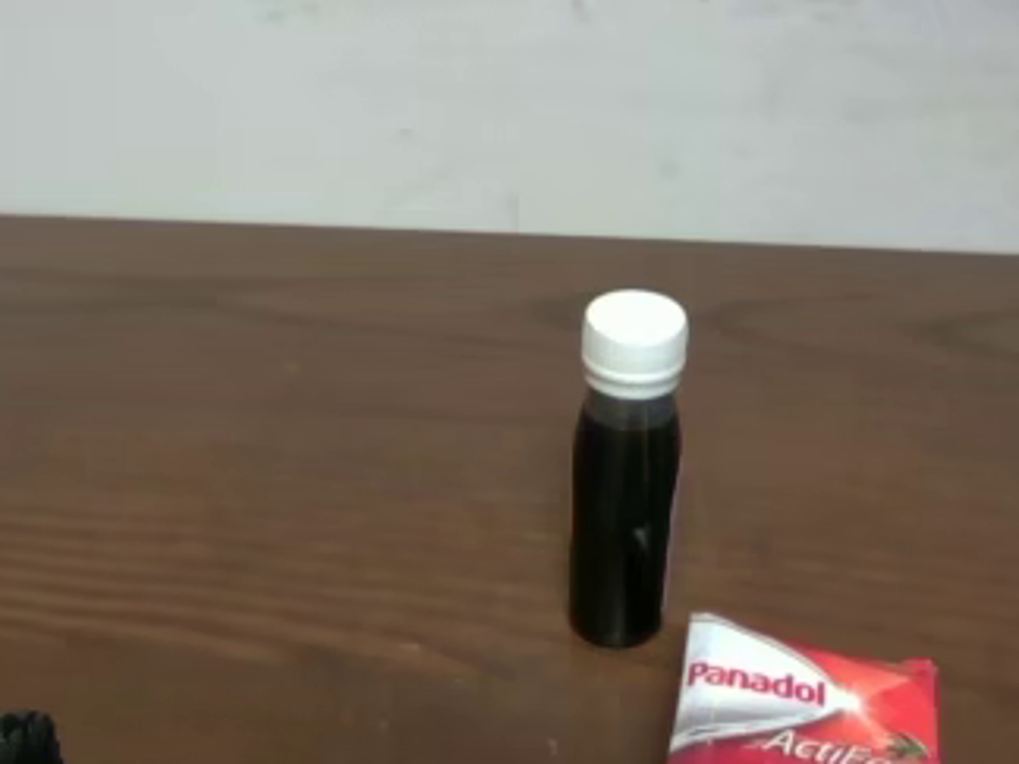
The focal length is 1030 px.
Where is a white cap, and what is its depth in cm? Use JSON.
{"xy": [633, 325], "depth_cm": 28.7}
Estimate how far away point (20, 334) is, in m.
0.513
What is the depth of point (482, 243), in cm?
60.7
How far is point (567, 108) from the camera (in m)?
0.574
